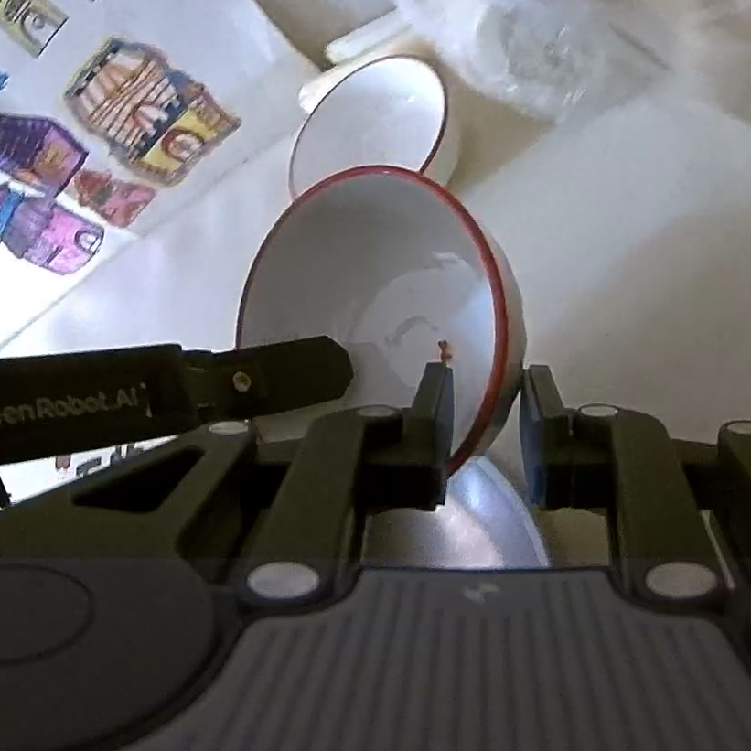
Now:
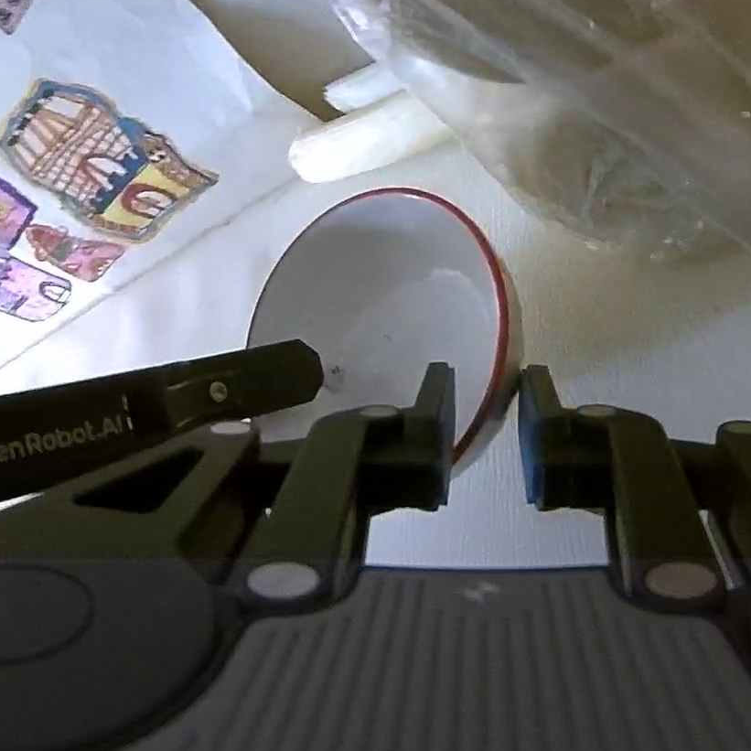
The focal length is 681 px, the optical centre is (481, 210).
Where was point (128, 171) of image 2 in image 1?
[170, 117]
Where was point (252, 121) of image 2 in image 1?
[273, 71]
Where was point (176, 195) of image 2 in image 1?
[205, 138]
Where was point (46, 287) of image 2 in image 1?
[81, 236]
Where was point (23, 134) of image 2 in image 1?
[88, 86]
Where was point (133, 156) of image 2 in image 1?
[175, 104]
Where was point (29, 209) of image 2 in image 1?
[81, 155]
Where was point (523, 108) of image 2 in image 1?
[469, 10]
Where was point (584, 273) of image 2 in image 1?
[517, 145]
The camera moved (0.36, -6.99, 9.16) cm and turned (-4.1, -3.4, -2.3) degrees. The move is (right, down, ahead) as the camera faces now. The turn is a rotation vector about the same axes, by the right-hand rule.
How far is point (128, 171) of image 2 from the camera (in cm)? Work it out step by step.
Match in image 1: (170, 117)
Lens distortion: too large to triangulate
Depth by eye ≈ 28.4 cm
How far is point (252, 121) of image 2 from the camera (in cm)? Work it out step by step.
Match in image 1: (273, 71)
Lens distortion: too large to triangulate
Depth by eye ≈ 27.1 cm
